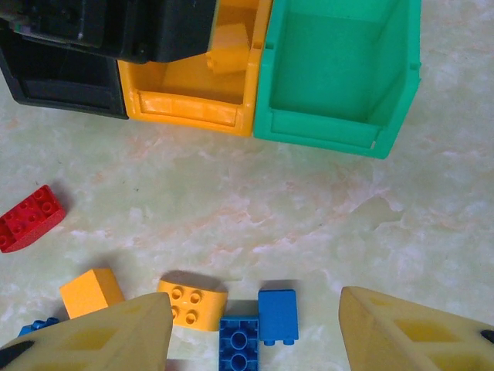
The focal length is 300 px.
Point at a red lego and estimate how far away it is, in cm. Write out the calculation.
Location: (29, 218)
Endpoints: (15, 205), (39, 238)
Size in pixels = √((39 - 15)² + (238 - 205)²) = 41 px
Physical size ≈ 3.7 cm
Distance = focal length × physical size / size in pixels = 300 × 3.7 / 41 = 27.1 cm
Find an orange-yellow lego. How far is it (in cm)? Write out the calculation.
Location: (191, 304)
Endpoints: (186, 328), (193, 286)
Size in pixels = √((193 - 186)² + (328 - 286)²) = 43 px
Physical size ≈ 3.3 cm
Distance = focal length × physical size / size in pixels = 300 × 3.3 / 43 = 23.0 cm
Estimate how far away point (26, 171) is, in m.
0.31
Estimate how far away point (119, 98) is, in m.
0.27
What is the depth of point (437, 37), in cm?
32.3
